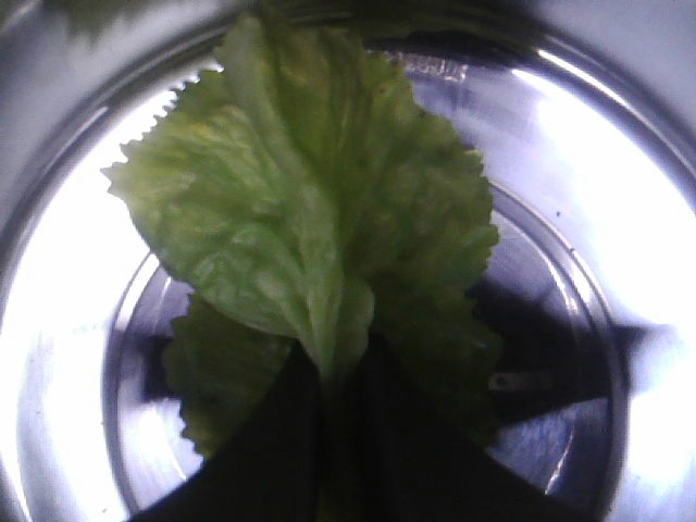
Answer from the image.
Query: Looking at this photo, what's the depth of the surface at (344, 26) (millimetres)? Answer in a sentence.
Result: The depth at the surface at (344, 26) is 122 mm.
Query: Who's farther from the camera here, the surface at (328, 169) or the surface at (522, 265)? Answer in a sentence.
Result: Between the surface at (328, 169) and the surface at (522, 265), the greater distance from the camera belongs to the surface at (522, 265).
Query: the surface at (410, 358) further than 160 mm from cam
(yes/no)
Result: No
